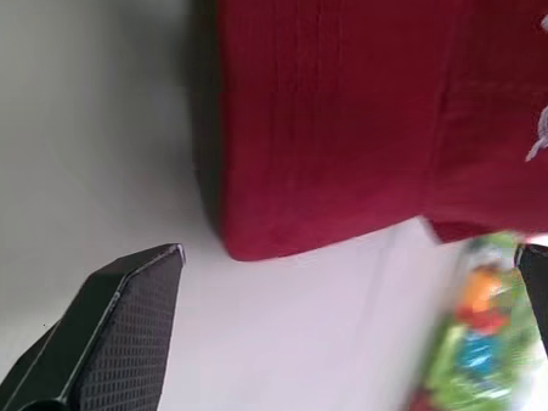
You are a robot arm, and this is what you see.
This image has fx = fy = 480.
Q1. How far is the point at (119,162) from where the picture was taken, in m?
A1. Around 0.125m

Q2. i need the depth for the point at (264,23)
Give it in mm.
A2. Around 120mm

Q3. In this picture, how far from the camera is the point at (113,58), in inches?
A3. Around 4.6in

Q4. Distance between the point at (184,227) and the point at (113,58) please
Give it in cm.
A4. Around 5.5cm

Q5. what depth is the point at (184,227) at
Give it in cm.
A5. Around 14.9cm

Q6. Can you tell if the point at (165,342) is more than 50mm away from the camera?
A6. Yep

